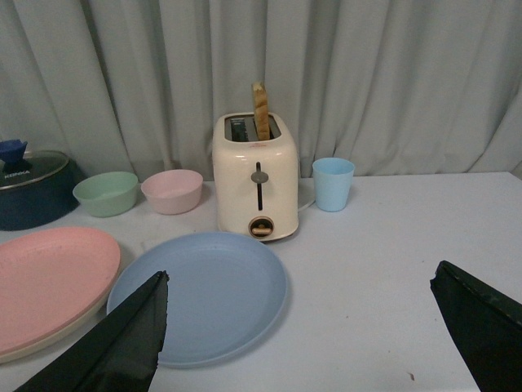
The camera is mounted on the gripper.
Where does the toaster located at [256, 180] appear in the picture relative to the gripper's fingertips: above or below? The toaster located at [256, 180] appears above the gripper's fingertips in the picture.
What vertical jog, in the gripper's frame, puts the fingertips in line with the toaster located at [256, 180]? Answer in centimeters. It's 13.4 cm down in the gripper's frame.
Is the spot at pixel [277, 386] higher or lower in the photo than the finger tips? The spot at pixel [277, 386] is lower in the photo.
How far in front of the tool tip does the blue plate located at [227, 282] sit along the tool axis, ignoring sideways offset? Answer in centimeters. Close to 26.2 cm.
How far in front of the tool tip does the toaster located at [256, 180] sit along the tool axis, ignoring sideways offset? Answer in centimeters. Close to 33.1 cm.
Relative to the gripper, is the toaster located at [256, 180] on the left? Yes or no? Yes
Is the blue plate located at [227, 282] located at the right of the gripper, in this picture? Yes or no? No
